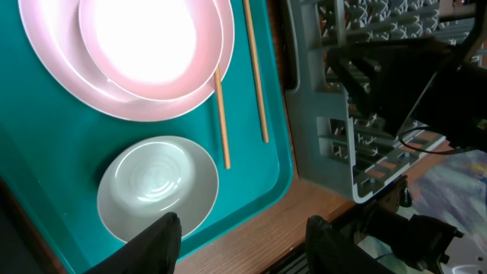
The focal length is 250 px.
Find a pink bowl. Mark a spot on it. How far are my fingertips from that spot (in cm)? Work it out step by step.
Where the fingertips would meet: at (241, 225), depth ~ 9.5 cm
Pink bowl: at (153, 39), depth ~ 25.1 cm
Ahead = object depth - fingertip depth = 25.1 - 9.5 = 15.6 cm
Right of the fingertips ~ -9.2 cm
Down from the fingertips ~ -13.4 cm
Distance = sqrt(ahead**2 + right**2 + down**2) = sqrt(15.6**2 + (-9.2)**2 + (-13.4)**2) = 22.5 cm
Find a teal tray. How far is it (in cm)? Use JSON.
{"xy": [63, 140], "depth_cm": 23.5}
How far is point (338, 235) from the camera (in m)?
0.075
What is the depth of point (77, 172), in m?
0.247
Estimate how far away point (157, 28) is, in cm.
25.0
